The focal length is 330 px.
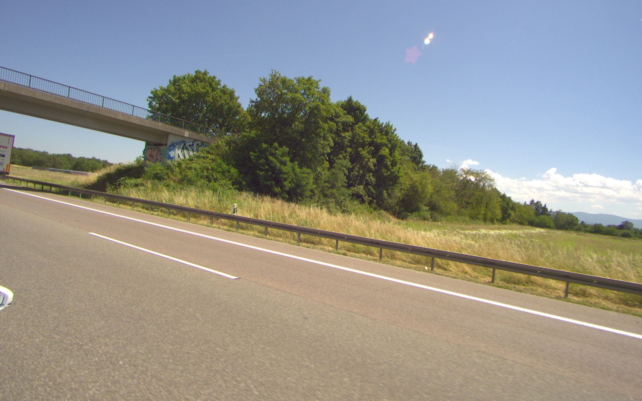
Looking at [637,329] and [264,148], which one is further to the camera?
[264,148]

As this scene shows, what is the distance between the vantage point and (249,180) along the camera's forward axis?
3133 centimetres

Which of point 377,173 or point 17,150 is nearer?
point 17,150

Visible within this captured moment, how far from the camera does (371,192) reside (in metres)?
44.0

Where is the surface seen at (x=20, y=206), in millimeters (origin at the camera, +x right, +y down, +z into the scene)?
(-13384, -149, 14649)

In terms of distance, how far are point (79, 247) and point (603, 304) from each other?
14.0 m

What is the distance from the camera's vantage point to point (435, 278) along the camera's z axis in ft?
33.0

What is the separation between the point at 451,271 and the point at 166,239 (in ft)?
34.2

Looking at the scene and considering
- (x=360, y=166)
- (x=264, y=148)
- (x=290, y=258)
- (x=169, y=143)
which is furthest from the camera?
(x=360, y=166)

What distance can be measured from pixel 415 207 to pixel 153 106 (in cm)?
3937

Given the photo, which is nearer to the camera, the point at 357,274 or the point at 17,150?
the point at 357,274

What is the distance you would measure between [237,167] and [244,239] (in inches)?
800

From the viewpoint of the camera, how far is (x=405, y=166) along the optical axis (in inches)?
2171

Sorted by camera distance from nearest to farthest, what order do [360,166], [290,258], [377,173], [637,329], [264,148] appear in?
[637,329], [290,258], [264,148], [360,166], [377,173]

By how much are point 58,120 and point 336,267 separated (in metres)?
30.3

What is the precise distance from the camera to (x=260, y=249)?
11.7 metres

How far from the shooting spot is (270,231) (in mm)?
18238

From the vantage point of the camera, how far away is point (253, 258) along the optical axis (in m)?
9.16

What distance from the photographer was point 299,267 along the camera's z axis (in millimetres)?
8654

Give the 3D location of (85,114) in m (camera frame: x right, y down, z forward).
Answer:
(-19.74, -7.65, 27.48)

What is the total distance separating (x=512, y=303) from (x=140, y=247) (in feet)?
30.2

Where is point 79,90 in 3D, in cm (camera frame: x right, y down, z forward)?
(-1986, -932, 2693)

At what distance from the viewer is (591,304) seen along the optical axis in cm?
925
